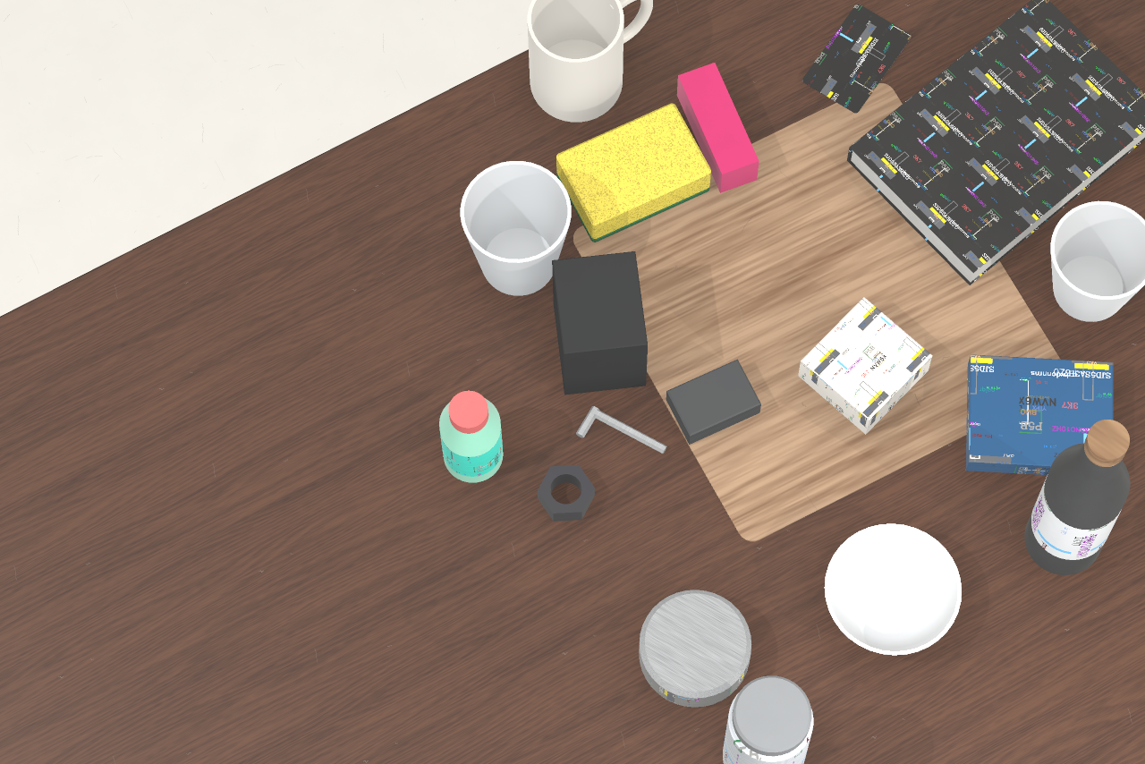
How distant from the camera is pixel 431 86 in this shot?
3559 millimetres

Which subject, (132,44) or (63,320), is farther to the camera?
(132,44)

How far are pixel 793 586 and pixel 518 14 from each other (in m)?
1.301

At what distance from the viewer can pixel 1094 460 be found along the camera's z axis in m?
2.248

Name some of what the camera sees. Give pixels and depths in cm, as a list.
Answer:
- block [713,402]: 247.3 cm
- box [864,365]: 247.0 cm

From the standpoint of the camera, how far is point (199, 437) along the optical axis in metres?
2.491

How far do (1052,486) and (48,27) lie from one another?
165.0cm

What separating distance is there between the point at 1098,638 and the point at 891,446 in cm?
21.9

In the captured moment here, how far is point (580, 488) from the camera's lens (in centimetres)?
247.0

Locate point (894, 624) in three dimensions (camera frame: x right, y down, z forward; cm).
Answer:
(24.7, 18.7, 243.0)

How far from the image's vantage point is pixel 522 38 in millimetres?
3579

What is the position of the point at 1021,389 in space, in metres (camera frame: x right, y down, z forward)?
(0.351, 0.006, 2.475)

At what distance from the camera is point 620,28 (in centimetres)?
249.2

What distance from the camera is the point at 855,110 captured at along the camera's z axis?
2.584 meters

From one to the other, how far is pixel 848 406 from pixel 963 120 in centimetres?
26.5

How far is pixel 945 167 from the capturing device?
253.7 cm

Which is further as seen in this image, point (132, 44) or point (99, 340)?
point (132, 44)

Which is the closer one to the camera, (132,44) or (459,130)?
(459,130)
